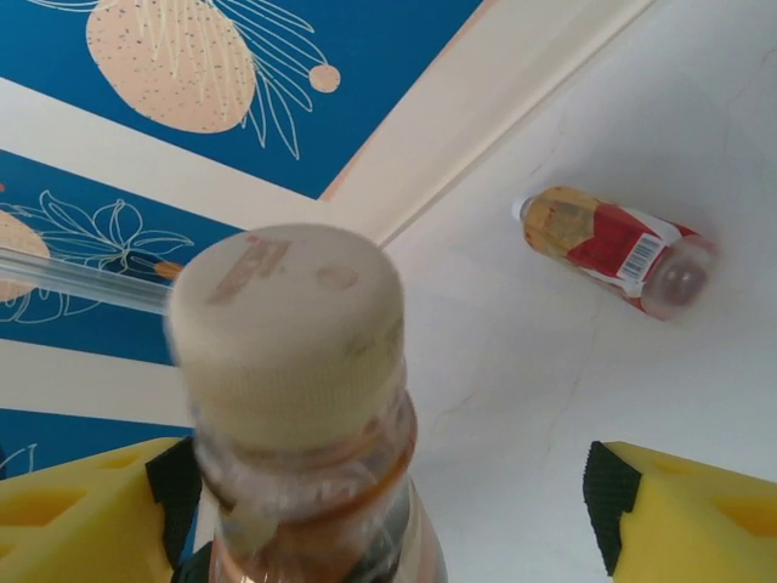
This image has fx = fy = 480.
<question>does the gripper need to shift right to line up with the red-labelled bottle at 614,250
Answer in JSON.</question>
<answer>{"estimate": true}</answer>
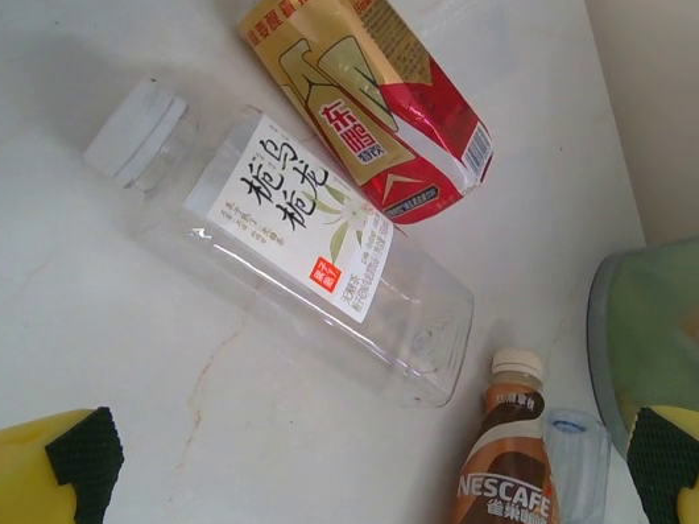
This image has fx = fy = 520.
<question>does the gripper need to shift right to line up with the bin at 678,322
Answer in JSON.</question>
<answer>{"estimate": true}</answer>
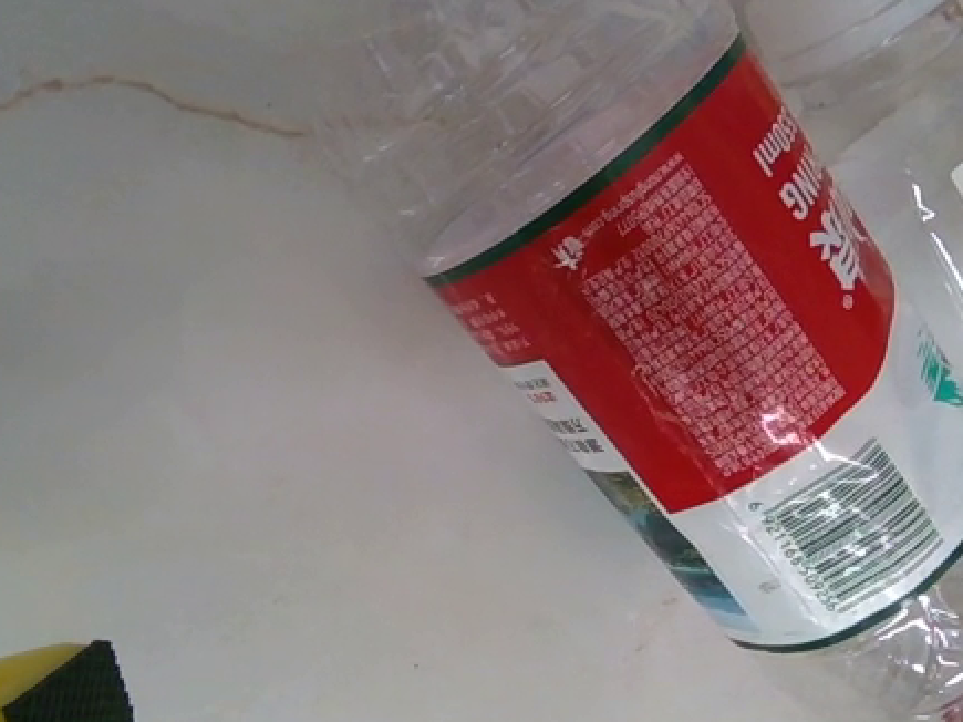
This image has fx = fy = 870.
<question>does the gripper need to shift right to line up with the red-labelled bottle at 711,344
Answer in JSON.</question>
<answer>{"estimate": true}</answer>
